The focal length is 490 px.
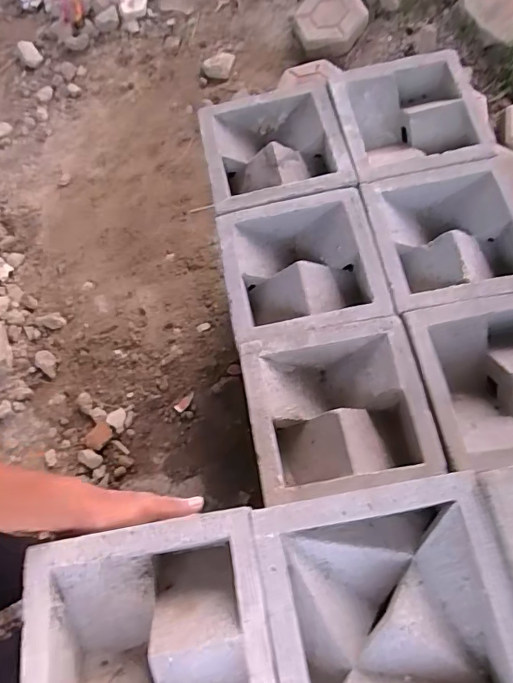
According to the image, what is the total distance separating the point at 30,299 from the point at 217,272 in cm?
46.5

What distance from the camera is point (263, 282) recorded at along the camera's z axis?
674 mm

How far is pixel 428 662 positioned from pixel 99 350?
954 mm

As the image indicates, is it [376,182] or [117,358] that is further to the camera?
[117,358]

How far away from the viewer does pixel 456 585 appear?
0.426 m

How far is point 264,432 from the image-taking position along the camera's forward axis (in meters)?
0.556

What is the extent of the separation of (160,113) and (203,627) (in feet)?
4.628

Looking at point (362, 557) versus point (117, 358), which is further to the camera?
point (117, 358)

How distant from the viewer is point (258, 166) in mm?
726

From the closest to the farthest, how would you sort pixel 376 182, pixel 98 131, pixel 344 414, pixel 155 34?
pixel 344 414 → pixel 376 182 → pixel 98 131 → pixel 155 34

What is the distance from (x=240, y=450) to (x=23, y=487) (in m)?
0.684

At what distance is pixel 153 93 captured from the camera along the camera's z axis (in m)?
1.480

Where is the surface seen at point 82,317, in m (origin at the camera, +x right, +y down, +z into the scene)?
(-0.429, -0.059, 1.197)

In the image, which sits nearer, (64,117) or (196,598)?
(196,598)

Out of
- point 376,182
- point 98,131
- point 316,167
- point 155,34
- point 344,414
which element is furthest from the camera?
point 155,34

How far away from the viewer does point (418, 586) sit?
424 mm

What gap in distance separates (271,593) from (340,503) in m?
0.094

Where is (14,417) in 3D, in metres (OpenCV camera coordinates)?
(-0.539, 0.170, 1.085)

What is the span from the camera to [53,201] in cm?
131.3

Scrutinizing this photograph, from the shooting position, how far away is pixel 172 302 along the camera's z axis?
120.4 centimetres

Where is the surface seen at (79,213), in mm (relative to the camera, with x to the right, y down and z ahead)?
(-475, -344, 1302)

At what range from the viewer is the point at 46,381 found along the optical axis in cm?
113.2

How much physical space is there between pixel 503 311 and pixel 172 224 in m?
0.925
